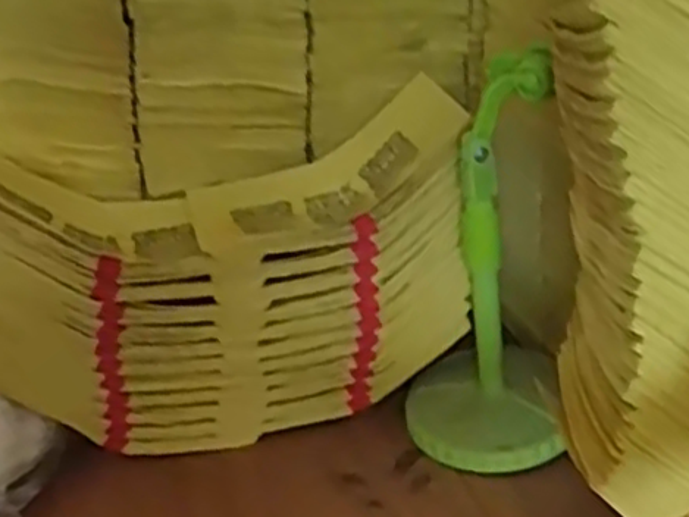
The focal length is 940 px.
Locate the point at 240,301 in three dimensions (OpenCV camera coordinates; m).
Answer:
(-0.068, 0.028, 0.614)

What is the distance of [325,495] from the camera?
60.4 centimetres

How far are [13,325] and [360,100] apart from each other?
1.021ft

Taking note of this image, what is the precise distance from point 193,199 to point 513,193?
9.40 inches

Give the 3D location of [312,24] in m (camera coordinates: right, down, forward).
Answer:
(-0.024, -0.176, 0.707)

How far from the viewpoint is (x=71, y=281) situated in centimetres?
60.5

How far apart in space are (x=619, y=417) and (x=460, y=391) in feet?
0.675

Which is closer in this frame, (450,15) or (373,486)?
(373,486)

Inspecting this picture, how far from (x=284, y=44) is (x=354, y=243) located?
0.189m

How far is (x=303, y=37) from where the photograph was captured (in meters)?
0.725

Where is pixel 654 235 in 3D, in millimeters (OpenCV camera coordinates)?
(141, -10, 423)

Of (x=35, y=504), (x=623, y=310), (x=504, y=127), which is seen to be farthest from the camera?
(x=504, y=127)

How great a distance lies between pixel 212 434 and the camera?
0.657m

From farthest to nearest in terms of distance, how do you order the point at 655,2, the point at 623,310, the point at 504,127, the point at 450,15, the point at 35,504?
the point at 450,15, the point at 504,127, the point at 35,504, the point at 623,310, the point at 655,2

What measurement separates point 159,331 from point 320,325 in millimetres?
107

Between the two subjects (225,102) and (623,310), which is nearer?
(623,310)

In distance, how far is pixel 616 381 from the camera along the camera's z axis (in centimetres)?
46.5

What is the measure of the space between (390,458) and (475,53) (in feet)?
1.084

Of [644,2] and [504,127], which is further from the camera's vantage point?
[504,127]

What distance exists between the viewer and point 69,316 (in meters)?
0.605

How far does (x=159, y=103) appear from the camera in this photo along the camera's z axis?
2.294 feet

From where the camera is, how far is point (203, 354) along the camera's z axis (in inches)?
24.44

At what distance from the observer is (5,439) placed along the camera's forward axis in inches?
23.25
